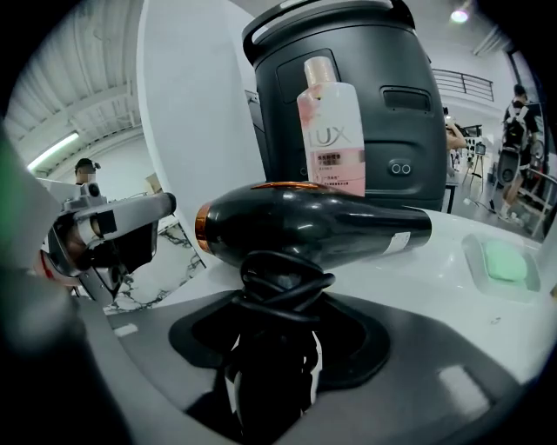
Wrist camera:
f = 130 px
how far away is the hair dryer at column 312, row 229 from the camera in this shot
9.5 cm

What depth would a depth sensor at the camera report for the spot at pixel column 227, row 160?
27.8 cm

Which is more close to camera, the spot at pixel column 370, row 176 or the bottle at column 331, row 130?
The bottle at column 331, row 130

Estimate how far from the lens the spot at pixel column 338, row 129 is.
10.3 cm

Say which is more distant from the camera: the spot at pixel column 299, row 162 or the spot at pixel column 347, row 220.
The spot at pixel column 299, row 162

